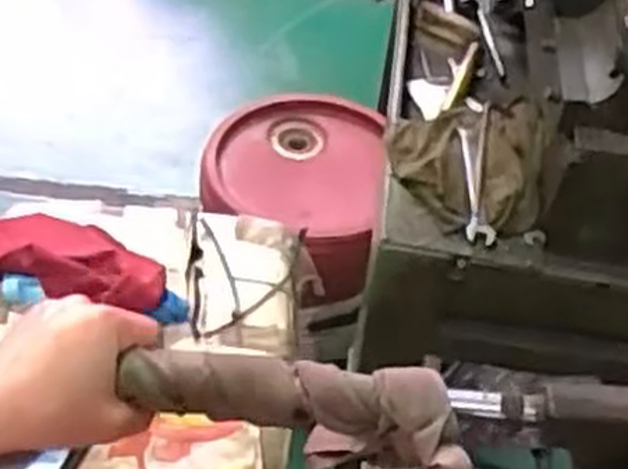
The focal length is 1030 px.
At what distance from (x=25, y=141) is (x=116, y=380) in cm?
160.8

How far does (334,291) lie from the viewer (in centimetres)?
143.0

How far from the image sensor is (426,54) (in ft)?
3.903

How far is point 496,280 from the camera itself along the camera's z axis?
0.903 m

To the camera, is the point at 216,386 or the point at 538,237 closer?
the point at 216,386

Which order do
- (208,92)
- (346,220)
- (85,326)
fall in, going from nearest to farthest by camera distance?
(85,326), (346,220), (208,92)

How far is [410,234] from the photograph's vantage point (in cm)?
90.0

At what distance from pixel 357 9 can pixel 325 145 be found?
0.827 m

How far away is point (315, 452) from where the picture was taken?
562mm

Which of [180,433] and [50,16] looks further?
[50,16]

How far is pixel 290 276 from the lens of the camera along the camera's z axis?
2.924ft

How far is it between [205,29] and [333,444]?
2004 mm

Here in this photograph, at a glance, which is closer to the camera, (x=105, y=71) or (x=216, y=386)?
(x=216, y=386)

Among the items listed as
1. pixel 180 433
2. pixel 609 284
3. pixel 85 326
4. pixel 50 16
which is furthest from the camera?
pixel 50 16

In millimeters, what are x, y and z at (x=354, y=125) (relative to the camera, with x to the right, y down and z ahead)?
(62, -166, 1578)

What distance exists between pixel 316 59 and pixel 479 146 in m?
1.356

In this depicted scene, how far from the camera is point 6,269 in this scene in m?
0.842

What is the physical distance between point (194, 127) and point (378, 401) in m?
1.623

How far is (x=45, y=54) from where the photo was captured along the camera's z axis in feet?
7.718

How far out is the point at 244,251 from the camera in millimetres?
909

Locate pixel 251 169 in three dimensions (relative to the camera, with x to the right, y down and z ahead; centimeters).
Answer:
(-9.2, -9.6, 151.7)

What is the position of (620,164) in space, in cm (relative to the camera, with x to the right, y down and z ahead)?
(25.7, -5.8, 86.3)

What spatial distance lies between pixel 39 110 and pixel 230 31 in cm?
51.4
